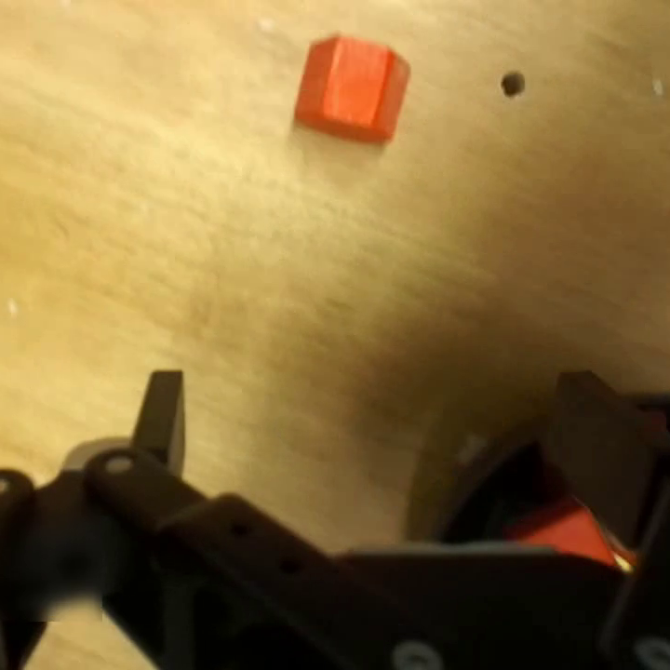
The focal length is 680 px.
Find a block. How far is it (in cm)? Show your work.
Position in the image: (352, 92)
Opposite edges: (302, 76), (402, 101)
Span in pixels = sqrt((402 - 302)^2 + (101 - 76)^2) = 103 px
Physical span: about 3.9 cm
Depth = focal length * physical span / span in pixels = 680 * 3.9 / 103 = 25.7 cm
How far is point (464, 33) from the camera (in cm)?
27.3
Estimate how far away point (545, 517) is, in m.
0.243
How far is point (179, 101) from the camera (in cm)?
28.5
